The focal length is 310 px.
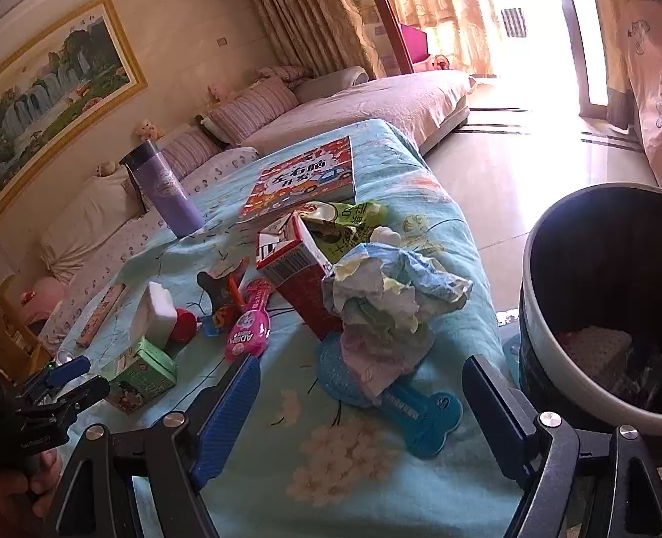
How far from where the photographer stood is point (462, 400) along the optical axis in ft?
0.454

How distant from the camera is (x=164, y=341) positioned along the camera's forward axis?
27.6cm

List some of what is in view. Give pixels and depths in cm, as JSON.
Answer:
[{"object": "blue bone-shaped toy", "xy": [422, 416], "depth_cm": 14.0}, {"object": "pink packet", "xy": [250, 329], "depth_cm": 24.5}, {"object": "red-and-white carton", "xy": [298, 266], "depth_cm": 17.9}, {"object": "black trash bin", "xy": [602, 396], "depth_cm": 8.8}]

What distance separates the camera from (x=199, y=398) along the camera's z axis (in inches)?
3.44

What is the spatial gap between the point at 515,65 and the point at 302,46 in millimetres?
2149

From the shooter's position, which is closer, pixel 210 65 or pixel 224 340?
pixel 224 340

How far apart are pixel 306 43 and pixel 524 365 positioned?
9.471ft

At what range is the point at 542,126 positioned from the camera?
4.513ft

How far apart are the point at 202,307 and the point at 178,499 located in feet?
1.012

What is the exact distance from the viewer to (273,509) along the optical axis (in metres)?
0.136

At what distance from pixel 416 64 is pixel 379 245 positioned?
325.8cm

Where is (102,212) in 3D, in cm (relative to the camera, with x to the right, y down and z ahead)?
(-161.6, -39.7, 168.6)

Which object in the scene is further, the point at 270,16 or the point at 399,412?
the point at 270,16

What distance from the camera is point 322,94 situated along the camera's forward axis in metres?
2.116

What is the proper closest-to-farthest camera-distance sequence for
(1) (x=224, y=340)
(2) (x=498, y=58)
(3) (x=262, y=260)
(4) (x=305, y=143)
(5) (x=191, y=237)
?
(3) (x=262, y=260), (1) (x=224, y=340), (5) (x=191, y=237), (4) (x=305, y=143), (2) (x=498, y=58)

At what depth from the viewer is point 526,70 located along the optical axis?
2.152m

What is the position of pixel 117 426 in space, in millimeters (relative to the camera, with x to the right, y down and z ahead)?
(-234, 165, 238)

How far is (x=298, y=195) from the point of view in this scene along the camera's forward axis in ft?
1.216
